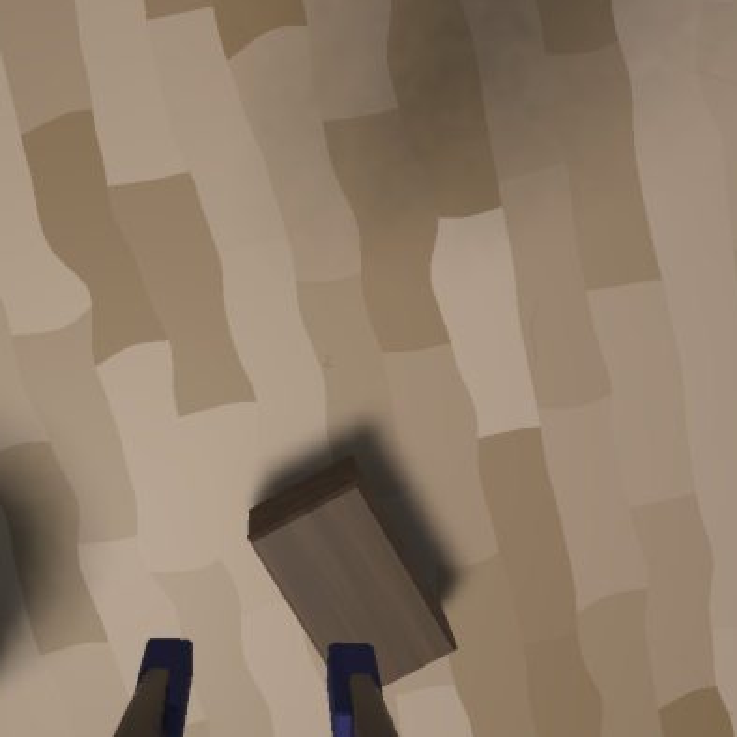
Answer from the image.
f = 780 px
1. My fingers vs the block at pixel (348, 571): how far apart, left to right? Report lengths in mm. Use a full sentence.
The TCP must translate sideways to align with the block at pixel (348, 571), by 26 mm right.
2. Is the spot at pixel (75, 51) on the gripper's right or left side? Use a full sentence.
Relative to the gripper, the spot at pixel (75, 51) is on the left.
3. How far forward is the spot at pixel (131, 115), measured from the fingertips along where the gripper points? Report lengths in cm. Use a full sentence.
The forward distance from the fingertips along the gripper's pointing direction to the spot at pixel (131, 115) is 12.2 cm.
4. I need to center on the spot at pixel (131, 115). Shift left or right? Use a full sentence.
With the gripper as reference, the spot at pixel (131, 115) sits to the left.
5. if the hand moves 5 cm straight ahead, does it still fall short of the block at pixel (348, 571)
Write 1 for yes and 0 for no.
1
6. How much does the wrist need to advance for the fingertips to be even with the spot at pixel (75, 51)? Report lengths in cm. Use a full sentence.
The gripper's remaining advance to be level with the spot at pixel (75, 51) is 12.2 cm.
